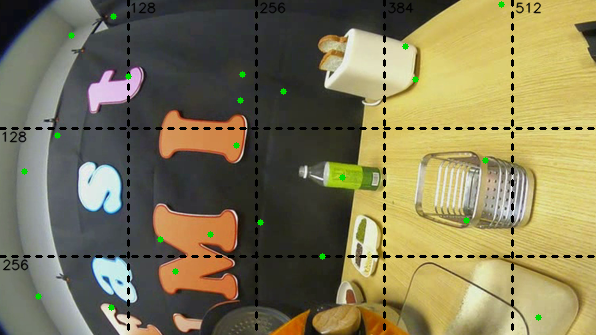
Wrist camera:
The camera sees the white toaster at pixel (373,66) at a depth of forty-four centimetres.
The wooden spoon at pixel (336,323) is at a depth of ten centimetres.
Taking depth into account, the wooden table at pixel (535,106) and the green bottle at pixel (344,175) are forty-two centimetres apart.
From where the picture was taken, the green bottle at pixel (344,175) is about fifty-five centimetres away.
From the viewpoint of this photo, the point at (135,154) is seventy-five centimetres away.
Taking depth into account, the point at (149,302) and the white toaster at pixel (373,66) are one hundred sixteen centimetres apart.
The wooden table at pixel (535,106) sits eighteen centimetres from the camera.
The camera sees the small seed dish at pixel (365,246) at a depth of sixty centimetres.
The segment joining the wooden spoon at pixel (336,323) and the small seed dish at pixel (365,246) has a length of fifty-four centimetres.
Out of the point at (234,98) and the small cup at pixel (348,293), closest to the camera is the small cup at pixel (348,293).
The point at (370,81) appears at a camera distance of forty-eight centimetres.
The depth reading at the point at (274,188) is eighty centimetres.
